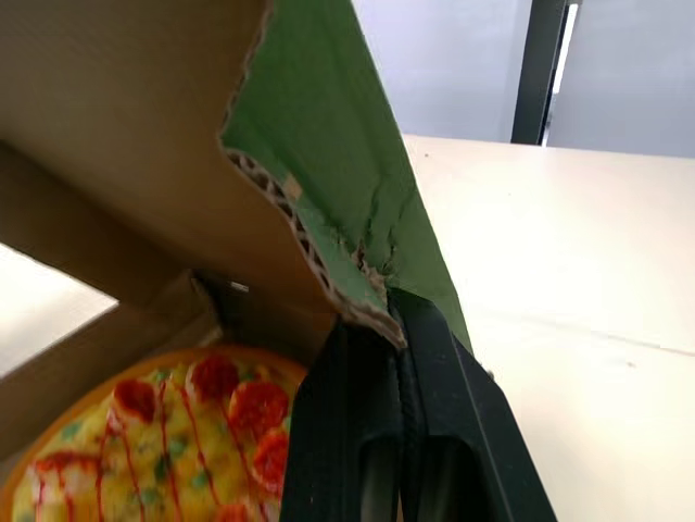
Query: Distance from pixel 374,243 to pixel 675,46 (cm)? A rough figure will do.
Result: Around 71 cm
Query: What's the camera's distance to pixel 111,434 (cm)? A rough figure will do.
Result: Around 22 cm
Query: Tell me which of pixel 205,422 and pixel 675,46 sits nearer to the lens.
Result: Pixel 205,422
Query: From this vantage point, how far off is pixel 530,87 (cm)? A rough figure will do.
Result: Around 69 cm
Query: depth of pixel 45,261
[cm] A rough figure will do.
Result: Around 22 cm
Query: what is distance between pixel 205,422 and pixel 199,502
[cm] A rough figure will do.
Result: Around 4 cm
